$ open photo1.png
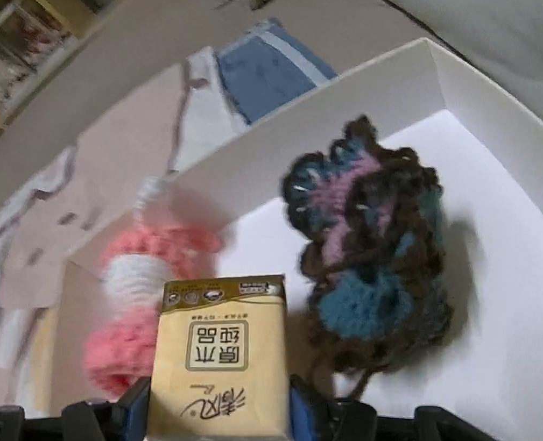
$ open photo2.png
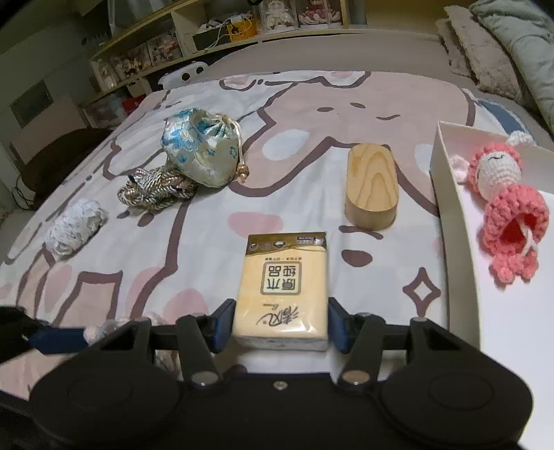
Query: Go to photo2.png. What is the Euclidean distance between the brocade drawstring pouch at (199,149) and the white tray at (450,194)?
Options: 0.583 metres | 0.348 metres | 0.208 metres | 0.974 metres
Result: 0.208 metres
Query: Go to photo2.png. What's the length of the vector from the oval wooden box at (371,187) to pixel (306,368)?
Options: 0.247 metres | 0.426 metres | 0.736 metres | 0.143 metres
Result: 0.143 metres
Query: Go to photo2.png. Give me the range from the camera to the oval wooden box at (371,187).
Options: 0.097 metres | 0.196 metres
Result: 0.196 metres
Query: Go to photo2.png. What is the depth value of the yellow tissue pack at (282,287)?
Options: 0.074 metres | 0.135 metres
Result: 0.135 metres
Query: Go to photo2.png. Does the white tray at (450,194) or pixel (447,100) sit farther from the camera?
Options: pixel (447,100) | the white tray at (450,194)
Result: pixel (447,100)
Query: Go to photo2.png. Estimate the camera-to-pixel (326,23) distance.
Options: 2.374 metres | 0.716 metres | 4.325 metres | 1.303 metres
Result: 0.716 metres
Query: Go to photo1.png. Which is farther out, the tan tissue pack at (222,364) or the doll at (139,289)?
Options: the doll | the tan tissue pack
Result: the doll
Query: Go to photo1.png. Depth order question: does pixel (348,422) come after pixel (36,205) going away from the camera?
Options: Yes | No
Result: No
